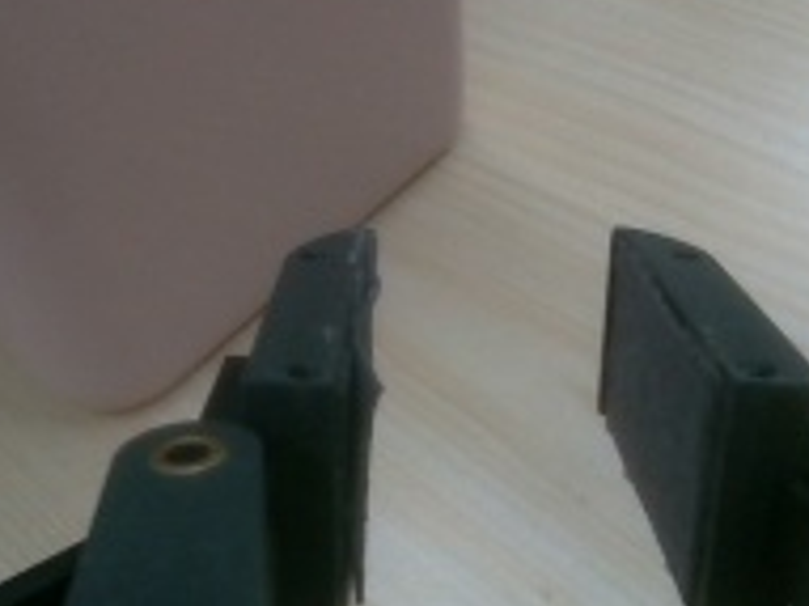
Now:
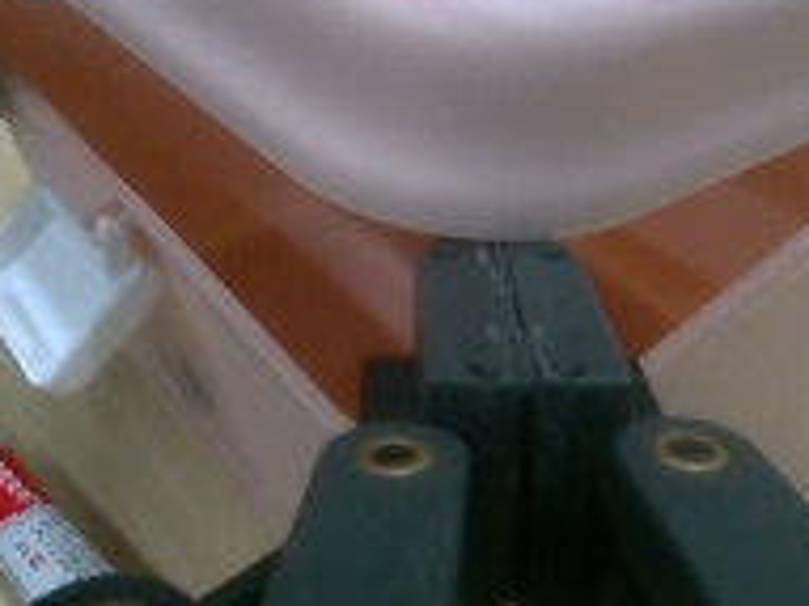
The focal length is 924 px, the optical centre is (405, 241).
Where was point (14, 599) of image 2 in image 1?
out of view
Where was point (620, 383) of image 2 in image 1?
on the gripper
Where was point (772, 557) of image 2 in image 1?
on the gripper
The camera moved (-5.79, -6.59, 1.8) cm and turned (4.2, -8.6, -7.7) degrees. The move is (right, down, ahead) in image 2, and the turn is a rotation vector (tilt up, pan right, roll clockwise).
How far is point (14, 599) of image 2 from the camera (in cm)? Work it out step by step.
In image 1: out of view, so can't triangulate
Depth by eye ~ 25.0 cm
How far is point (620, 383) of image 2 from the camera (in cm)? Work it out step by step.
In image 1: it moves with the camera, so can't triangulate
Depth by eye ~ 7.3 cm
